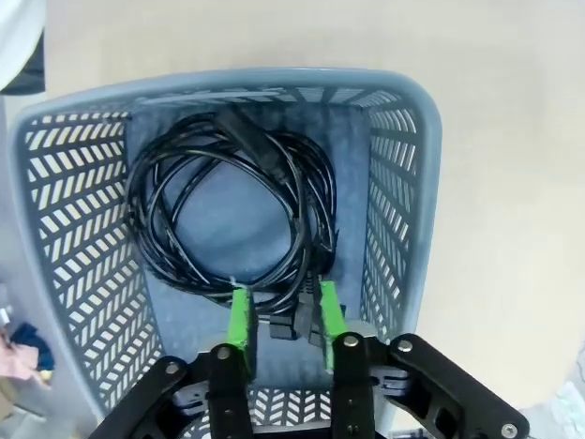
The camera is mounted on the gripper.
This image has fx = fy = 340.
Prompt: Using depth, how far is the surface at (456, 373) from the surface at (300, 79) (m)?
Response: 0.116 meters

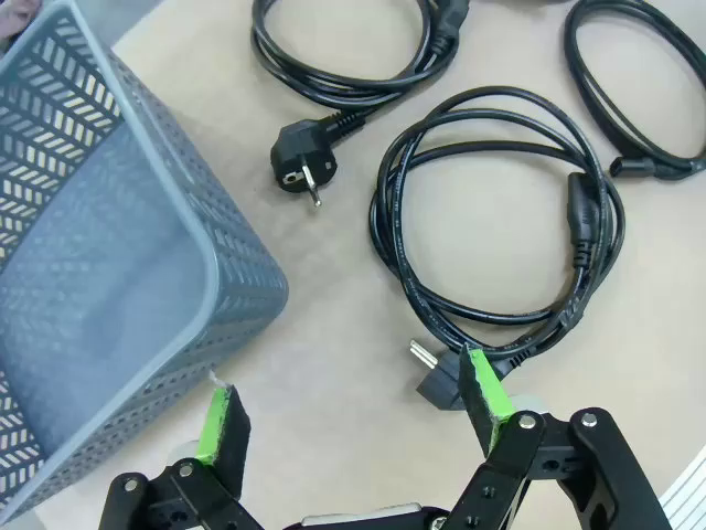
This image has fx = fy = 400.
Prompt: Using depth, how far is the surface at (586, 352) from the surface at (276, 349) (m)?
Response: 0.199 meters

